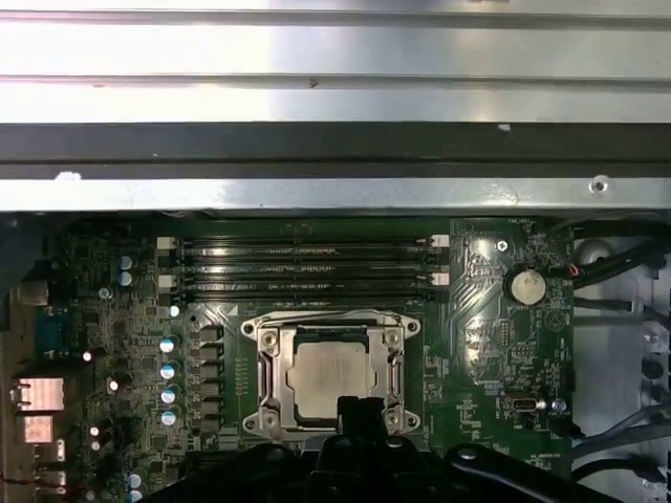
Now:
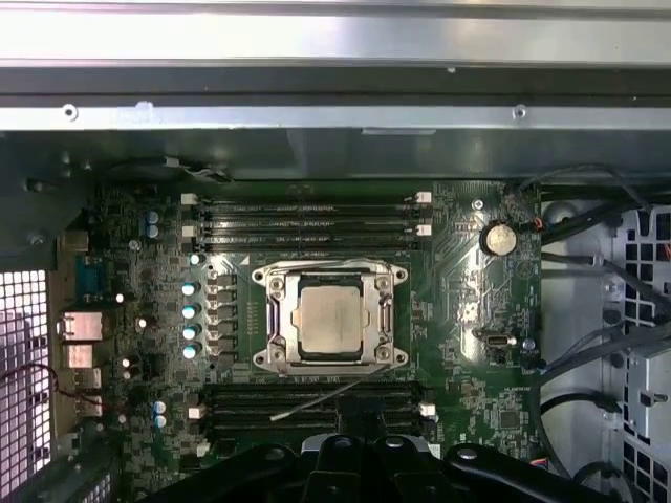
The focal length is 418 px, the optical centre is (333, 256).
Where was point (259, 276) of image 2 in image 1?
[249, 328]
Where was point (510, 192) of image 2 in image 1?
[538, 231]
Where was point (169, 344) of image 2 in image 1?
[146, 406]
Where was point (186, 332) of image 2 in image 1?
[164, 395]
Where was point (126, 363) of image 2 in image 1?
[95, 431]
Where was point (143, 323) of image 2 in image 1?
[114, 385]
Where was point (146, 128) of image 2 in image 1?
[72, 209]
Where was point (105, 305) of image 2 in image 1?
[70, 364]
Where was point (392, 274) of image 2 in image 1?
[403, 326]
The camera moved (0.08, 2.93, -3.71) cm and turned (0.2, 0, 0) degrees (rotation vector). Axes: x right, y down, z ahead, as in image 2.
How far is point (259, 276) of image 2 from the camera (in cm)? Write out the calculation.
Match in image 1: (249, 328)
Lens distortion: small
Without the rotation = (249, 328) rotated by (-0.2, 0, 0) degrees = (249, 330)
Disparity in y = 330 - 276 = 54 px
Pixels from centre = 330 - 256 = 74 px
Depth = (focal length × move down - pixels from centre × move ahead) / disparity = (418 × 2.93 - 74 × (-3.71)) / 54 = (1224.74 - (-274.54)) / 54 = 1499.28 / 54 = 27.8 cm
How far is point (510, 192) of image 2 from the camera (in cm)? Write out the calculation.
Match in image 1: (538, 231)
Lens distortion: small
Without the rotation = (538, 231) rotated by (-0.2, 0, 0) degrees = (538, 232)
Disparity in y = 232 - 192 = 40 px
Pixels from centre = 232 - 256 = -24 px
Depth = (focal length × move down - pixels from centre × move ahead) / disparity = (418 × 2.93 - (-24) × (-3.71)) / 40 = (1224.74 - 89.04) / 40 = 1135.7 / 40 = 28.4 cm
